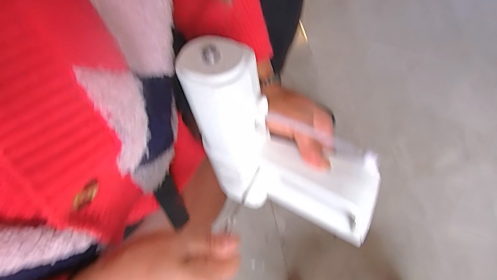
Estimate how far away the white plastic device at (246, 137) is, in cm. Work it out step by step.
Edge pixels: (175, 65), (368, 231)
Physical span ≈ 25.4 cm
Span in the image = sqrt((368 - 175)^2 + (231 - 65)^2) = 255 px
Focal length ≈ 330 px
Depth = focal length * physical span / span in the image = 330 * 25.4 / 255 = 32.9 cm
